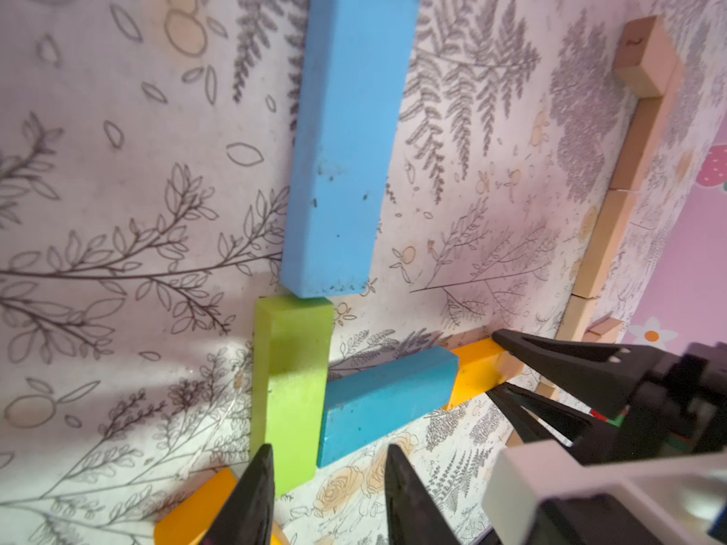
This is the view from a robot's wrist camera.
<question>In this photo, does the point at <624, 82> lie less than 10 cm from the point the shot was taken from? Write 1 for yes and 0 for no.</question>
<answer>0</answer>
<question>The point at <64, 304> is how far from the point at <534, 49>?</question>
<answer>about 20.4 cm</answer>
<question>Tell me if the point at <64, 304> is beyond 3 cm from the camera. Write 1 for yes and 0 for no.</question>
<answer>1</answer>
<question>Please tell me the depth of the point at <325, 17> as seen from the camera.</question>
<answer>about 7.7 cm</answer>
